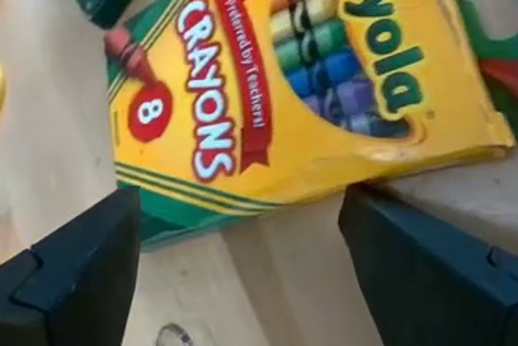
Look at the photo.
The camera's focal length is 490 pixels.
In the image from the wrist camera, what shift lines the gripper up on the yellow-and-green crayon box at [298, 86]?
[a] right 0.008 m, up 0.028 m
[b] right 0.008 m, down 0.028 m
a
